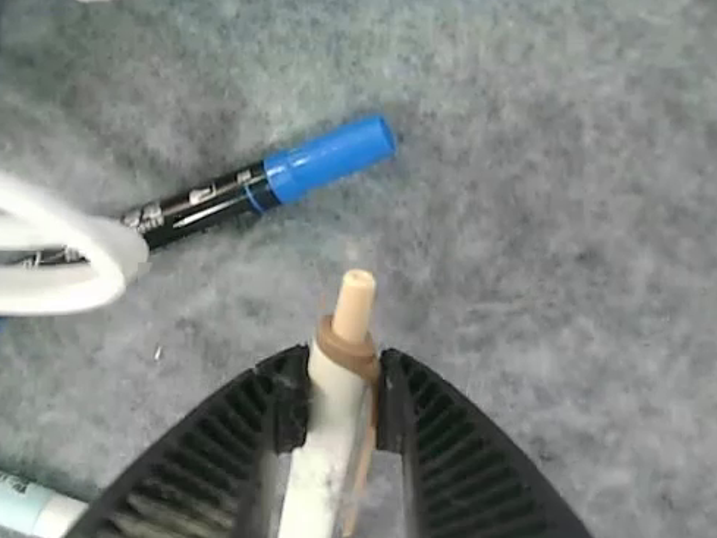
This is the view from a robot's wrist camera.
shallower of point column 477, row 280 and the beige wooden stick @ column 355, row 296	the beige wooden stick @ column 355, row 296
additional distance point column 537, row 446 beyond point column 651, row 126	3.0 cm
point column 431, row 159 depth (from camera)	14.5 cm
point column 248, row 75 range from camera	14.2 cm
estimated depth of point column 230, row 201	14.4 cm
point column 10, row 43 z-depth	14.4 cm
